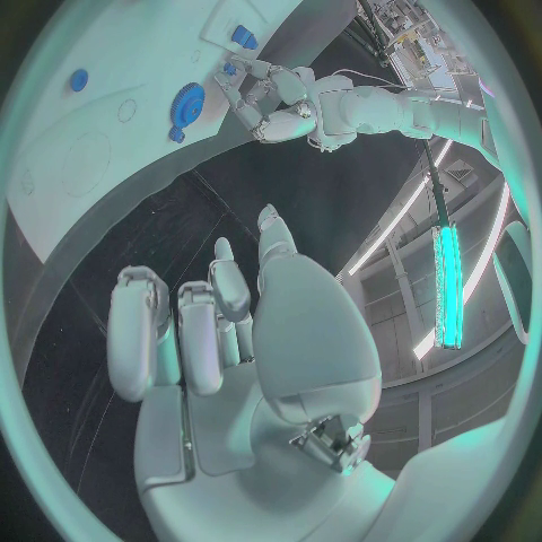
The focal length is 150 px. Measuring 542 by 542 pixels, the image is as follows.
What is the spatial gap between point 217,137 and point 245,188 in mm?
541

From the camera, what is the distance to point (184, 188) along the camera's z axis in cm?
73.4

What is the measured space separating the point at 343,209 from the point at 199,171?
3.054 ft

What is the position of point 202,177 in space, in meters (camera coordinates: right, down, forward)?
(-0.374, -0.441, 0.802)

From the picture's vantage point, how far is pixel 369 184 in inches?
31.14

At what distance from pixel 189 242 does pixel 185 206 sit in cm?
16.4

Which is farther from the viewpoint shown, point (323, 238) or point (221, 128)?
point (323, 238)

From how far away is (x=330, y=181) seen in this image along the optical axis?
81.1 centimetres

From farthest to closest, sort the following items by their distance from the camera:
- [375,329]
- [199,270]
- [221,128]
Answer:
1. [375,329]
2. [199,270]
3. [221,128]

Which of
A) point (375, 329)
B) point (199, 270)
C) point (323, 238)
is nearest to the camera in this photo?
point (199, 270)

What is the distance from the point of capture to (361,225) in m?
0.969

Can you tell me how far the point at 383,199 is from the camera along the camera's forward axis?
2.728 ft

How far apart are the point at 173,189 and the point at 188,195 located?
0.291ft

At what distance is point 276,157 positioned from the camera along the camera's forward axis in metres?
0.755

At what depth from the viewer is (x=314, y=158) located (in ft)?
2.449

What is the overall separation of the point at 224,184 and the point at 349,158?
0.756 metres

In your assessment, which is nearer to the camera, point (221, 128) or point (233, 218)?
point (221, 128)

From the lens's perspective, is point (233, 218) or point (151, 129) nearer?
point (151, 129)

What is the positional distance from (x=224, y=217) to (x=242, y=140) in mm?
460

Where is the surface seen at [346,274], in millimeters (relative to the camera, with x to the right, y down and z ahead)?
(1298, 60, 2269)

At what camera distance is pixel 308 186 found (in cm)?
84.0

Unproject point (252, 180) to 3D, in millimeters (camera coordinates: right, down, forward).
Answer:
(-77, -419, 828)

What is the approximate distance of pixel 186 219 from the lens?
74.3cm
